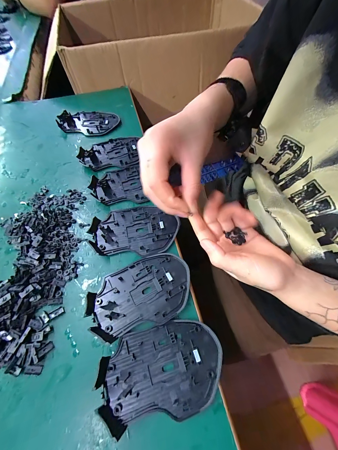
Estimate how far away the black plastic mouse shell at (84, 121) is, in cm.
36.2
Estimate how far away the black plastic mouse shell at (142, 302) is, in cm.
20.8
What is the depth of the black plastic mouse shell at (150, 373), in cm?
17.4
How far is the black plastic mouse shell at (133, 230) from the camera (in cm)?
24.6
